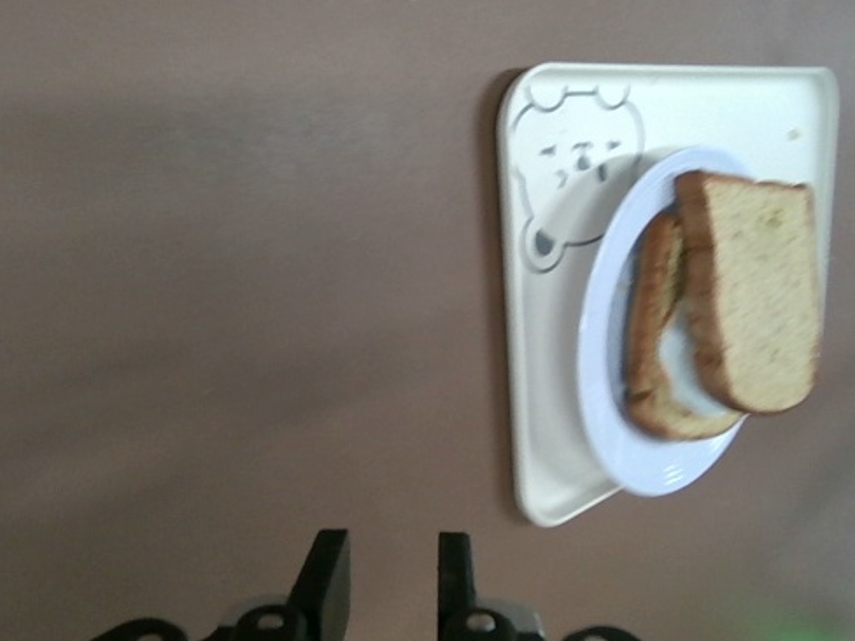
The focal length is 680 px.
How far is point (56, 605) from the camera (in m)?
0.25
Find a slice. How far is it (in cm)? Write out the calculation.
Location: (752, 291)
Edge pixels: (743, 180), (764, 412)
Span in the image = sqrt((764 - 743)^2 + (412 - 180)^2) = 233 px
Real span ≈ 13.9 cm
Distance = focal length * real span / span in the image = 680 * 13.9 / 233 = 40.6 cm
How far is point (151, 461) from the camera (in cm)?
26.8
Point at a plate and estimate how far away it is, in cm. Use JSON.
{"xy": [650, 466], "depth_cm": 43.9}
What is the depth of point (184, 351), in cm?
26.9
